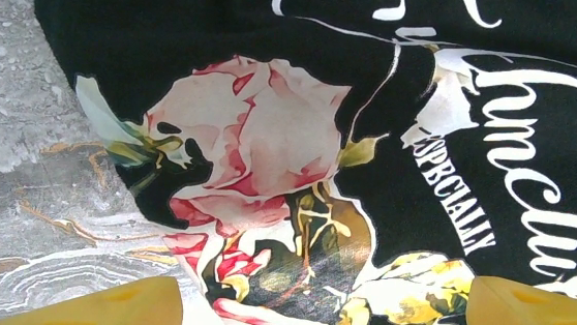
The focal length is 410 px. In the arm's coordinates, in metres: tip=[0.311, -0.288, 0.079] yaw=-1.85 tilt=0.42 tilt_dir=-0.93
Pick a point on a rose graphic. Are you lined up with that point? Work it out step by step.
Rose graphic: pixel (251, 126)
Spot straight below the gripper: (299, 256)
Error right in the image ~ -0.013 m
Error up in the image ~ 0.039 m
Image right, in the arm's axes = (cos(yaw), sin(yaw)) = (cos(-1.85), sin(-1.85)) = (-0.276, -0.961)
Image up, in the arm's axes = (-sin(yaw), cos(yaw)) = (0.961, -0.276)
Move = error right * image right + error up * image up = -0.013 * (-0.276, -0.961) + 0.039 * (0.961, -0.276) = (0.041, 0.002) m
Goal = tip + move = (0.311, -0.288) + (0.041, 0.002) = (0.352, -0.286) m
Distance to move = sqrt(0.041**2 + 0.002**2) = 0.041 m
Lined up (within 0.02 m)? 0.041 >= 0.02, so no
